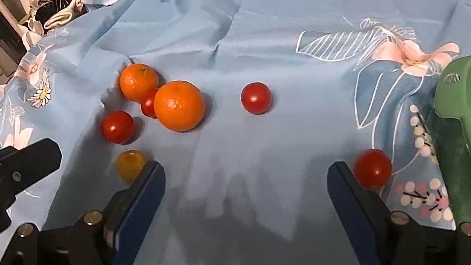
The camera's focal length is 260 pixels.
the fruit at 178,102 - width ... 4 cm
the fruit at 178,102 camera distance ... 21 cm
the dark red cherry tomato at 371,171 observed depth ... 15 cm
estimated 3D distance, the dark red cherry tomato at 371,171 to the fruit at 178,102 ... 16 cm
